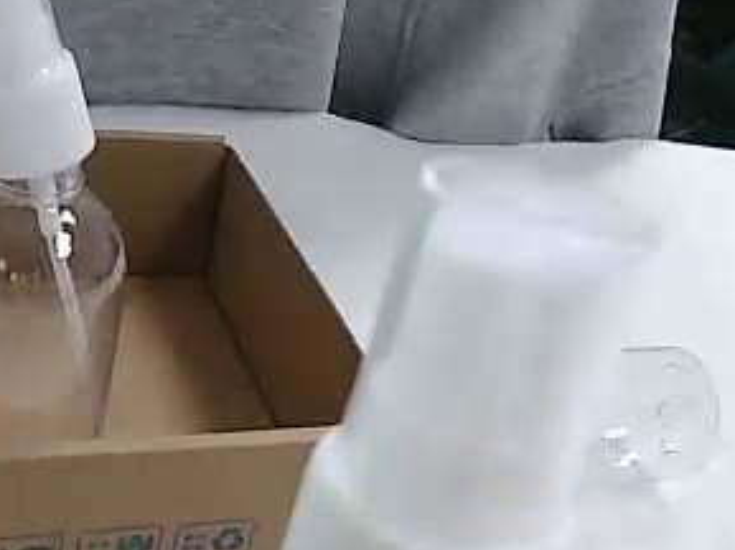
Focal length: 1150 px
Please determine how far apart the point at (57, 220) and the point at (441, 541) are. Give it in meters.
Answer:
0.144 meters
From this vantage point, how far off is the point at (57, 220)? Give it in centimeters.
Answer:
21.6 centimeters
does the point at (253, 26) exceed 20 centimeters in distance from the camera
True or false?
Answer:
true
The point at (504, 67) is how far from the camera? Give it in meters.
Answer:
0.519 meters
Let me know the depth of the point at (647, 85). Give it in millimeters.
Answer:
563 millimeters
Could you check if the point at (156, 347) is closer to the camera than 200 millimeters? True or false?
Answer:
false
